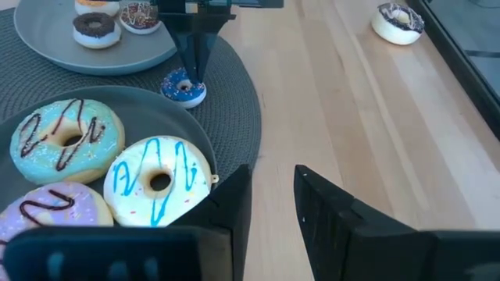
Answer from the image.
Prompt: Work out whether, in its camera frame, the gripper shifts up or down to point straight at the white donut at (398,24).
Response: up

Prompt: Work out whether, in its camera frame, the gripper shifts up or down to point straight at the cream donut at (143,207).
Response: down

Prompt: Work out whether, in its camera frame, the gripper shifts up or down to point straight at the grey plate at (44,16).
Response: up

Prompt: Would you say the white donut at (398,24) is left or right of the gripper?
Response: right

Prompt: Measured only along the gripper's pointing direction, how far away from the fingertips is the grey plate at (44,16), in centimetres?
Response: 24.0

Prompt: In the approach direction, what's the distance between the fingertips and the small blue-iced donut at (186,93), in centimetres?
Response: 17.2

